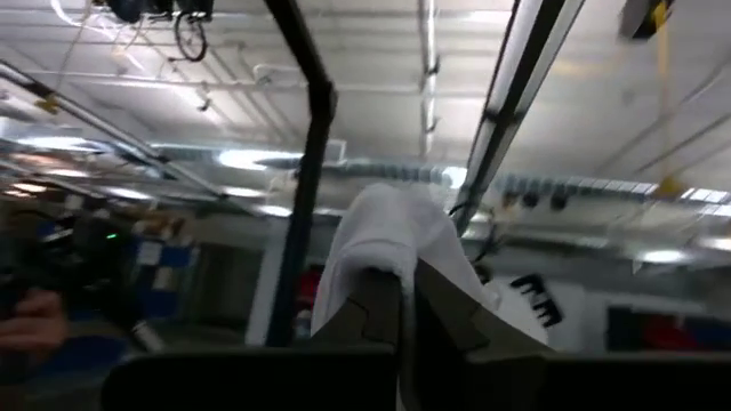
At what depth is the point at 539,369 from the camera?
0.04 m

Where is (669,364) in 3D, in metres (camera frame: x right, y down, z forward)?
(0.029, 0.015, 0.035)

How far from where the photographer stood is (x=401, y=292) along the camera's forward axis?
0.276ft

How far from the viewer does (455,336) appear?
6.3cm

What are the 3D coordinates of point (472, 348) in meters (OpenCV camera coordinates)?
(0.017, 0.022, 0.058)

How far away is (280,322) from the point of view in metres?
0.61

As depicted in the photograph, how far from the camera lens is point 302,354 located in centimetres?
3.5

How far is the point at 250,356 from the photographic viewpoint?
35mm

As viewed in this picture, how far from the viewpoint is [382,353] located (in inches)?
1.39

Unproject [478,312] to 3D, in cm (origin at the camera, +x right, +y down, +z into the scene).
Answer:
(2.1, 2.0, 7.1)

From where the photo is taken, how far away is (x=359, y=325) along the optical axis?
0.211 ft

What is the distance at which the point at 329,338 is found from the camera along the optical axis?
0.06 metres
